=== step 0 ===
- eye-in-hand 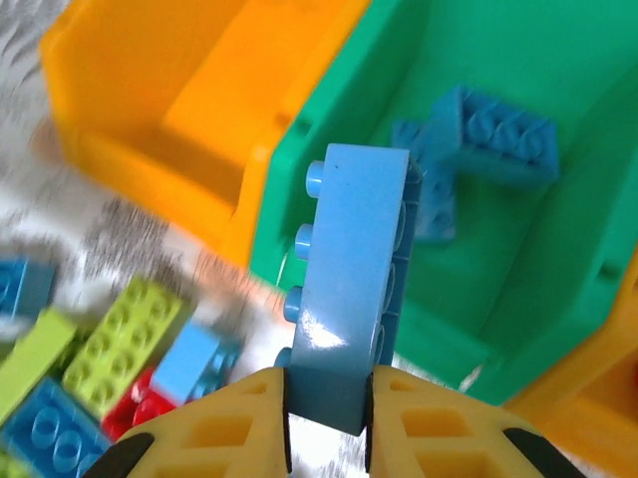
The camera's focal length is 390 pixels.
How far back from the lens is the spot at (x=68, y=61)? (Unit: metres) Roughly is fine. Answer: 0.17 metres.
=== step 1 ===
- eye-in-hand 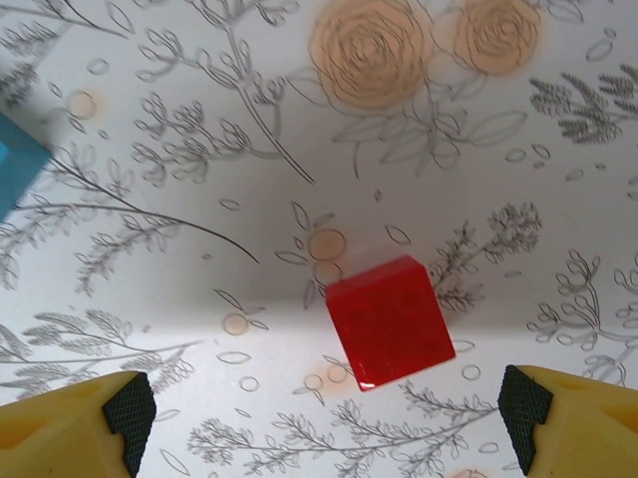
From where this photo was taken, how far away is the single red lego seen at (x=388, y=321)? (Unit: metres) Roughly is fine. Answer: 0.12 metres.
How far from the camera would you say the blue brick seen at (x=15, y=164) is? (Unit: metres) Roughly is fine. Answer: 0.12 metres.
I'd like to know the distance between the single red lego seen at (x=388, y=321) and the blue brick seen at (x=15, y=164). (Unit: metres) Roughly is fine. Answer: 0.12 metres.
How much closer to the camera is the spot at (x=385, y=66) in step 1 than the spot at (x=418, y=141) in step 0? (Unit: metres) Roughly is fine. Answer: 0.07 metres.
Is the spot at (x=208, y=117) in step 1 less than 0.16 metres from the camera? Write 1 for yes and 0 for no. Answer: 1
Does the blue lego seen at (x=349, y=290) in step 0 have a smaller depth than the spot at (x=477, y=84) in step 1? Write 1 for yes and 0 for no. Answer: 1
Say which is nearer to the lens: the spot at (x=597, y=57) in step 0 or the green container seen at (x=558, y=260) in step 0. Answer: The green container seen at (x=558, y=260) in step 0.
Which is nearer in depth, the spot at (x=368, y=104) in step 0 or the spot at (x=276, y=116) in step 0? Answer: The spot at (x=276, y=116) in step 0.
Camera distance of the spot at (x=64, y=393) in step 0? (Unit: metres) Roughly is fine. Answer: 0.18 metres.
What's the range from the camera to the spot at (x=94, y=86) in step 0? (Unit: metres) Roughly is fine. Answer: 0.19 metres.
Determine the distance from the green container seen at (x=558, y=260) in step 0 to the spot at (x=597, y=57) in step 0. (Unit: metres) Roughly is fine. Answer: 0.11 metres.
